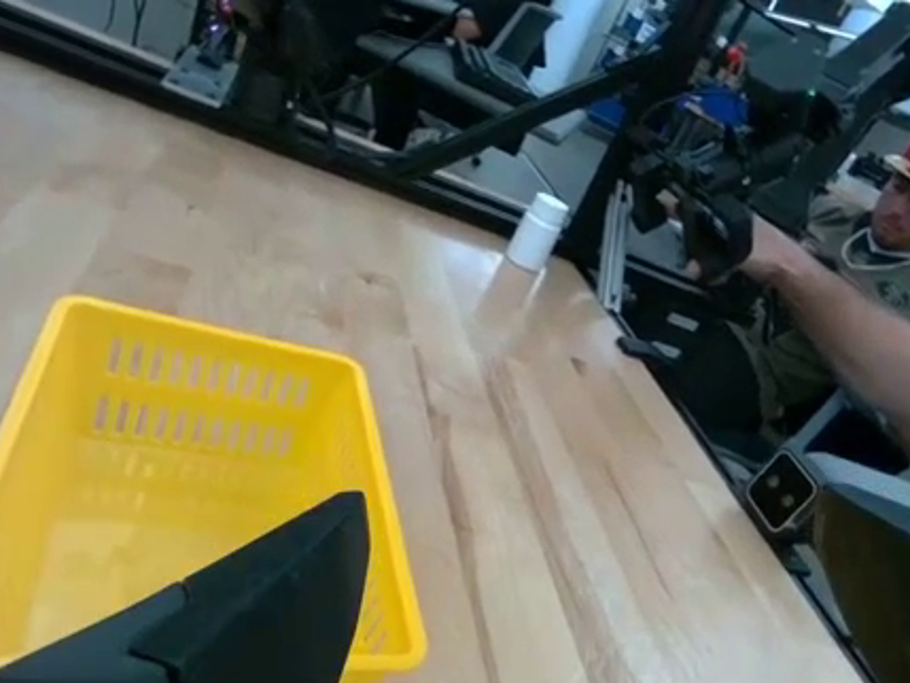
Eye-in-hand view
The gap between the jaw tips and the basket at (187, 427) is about 227 millimetres.
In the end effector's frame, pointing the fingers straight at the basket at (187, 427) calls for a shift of 149 millimetres to the left and 55 millimetres down.
